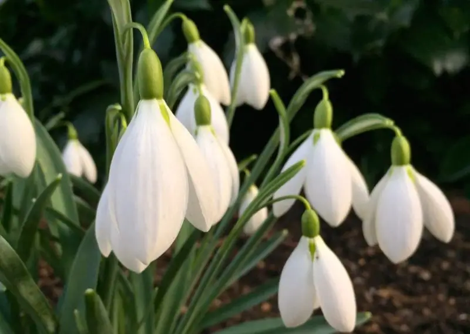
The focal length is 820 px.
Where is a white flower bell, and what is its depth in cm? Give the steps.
Pixel: (153, 180)
Edge pixels: (139, 272), (153, 51)
Size in pixels = sqrt((153 - 139)**2 + (272 - 51)**2) = 221 px
Physical size ~ 3.7 cm
Depth = focal length * physical size / size in pixels = 820 * 3.7 / 221 = 13.7 cm
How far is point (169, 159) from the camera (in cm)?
13.9
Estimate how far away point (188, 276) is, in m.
0.21
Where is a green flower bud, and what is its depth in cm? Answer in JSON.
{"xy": [150, 75], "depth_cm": 14.3}
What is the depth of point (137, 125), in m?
0.14
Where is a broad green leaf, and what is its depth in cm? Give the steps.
Pixel: (34, 221)
Edge pixels: (20, 257), (57, 175)
Size in pixels = sqrt((57 - 20)**2 + (257 - 175)**2) = 90 px
Physical size ~ 2.0 cm
Depth = focal length * physical size / size in pixels = 820 * 2.0 / 90 = 18.2 cm
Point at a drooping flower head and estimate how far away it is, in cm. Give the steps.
Pixel: (406, 208)
Edge pixels: (403, 260), (405, 137)
Size in pixels = sqrt((405 - 403)**2 + (260 - 137)**2) = 123 px
Physical size ~ 2.8 cm
Depth = focal length * physical size / size in pixels = 820 * 2.8 / 123 = 18.7 cm
